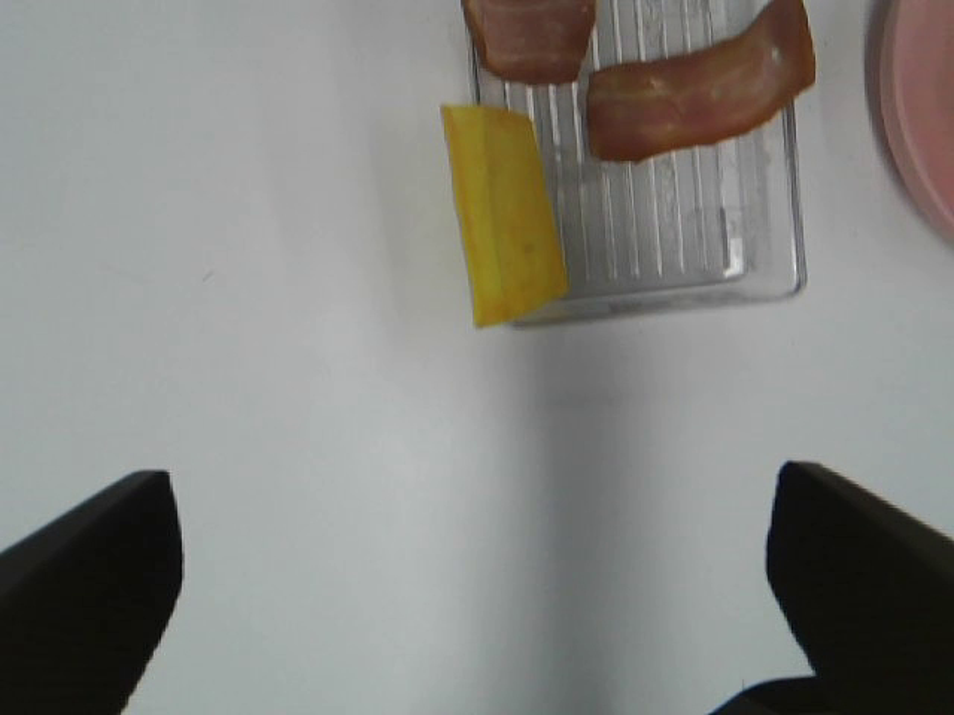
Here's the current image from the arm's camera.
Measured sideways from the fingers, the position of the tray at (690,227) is one hundred nine millimetres right.
